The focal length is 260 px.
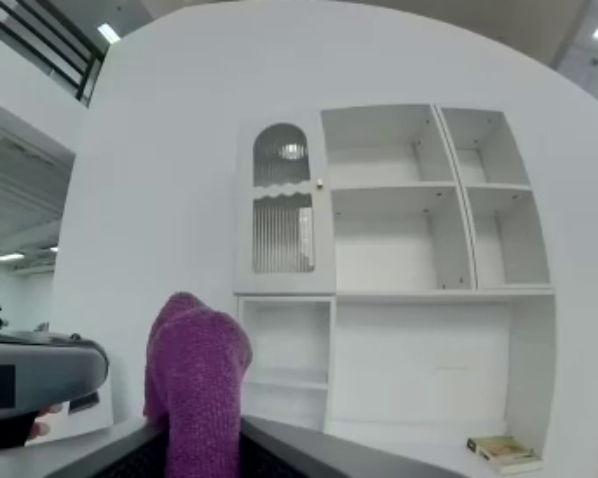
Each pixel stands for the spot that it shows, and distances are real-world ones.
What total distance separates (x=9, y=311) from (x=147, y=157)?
586.5 cm

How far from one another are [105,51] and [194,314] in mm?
3123

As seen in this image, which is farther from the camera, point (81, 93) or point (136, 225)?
point (81, 93)

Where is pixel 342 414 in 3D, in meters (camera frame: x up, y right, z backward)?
(-0.614, 0.194, -0.858)

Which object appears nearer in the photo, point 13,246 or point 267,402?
point 267,402

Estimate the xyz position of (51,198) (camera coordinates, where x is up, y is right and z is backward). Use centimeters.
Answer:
(59.6, -265.1, -210.2)

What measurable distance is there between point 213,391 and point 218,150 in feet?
4.289

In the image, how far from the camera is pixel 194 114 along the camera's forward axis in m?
1.346

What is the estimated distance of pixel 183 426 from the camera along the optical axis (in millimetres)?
66

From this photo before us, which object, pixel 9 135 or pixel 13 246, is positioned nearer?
pixel 9 135

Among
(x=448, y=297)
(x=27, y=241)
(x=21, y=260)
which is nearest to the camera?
(x=448, y=297)

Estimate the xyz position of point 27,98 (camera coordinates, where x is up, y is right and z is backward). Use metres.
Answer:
(1.034, -1.606, -1.046)

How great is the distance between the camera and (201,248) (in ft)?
3.582

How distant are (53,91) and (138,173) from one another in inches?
42.12

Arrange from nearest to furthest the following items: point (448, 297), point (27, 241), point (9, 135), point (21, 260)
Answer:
point (448, 297)
point (9, 135)
point (27, 241)
point (21, 260)

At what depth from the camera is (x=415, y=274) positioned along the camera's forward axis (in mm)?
990

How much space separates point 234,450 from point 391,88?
1494mm

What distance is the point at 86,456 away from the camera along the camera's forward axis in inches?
1.61

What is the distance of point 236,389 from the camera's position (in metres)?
0.083

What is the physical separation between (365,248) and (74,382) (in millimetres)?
1017

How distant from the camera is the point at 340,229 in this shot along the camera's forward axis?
1.067 meters

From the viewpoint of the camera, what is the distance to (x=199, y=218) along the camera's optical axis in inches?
44.79

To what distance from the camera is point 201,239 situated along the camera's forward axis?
3.624 feet
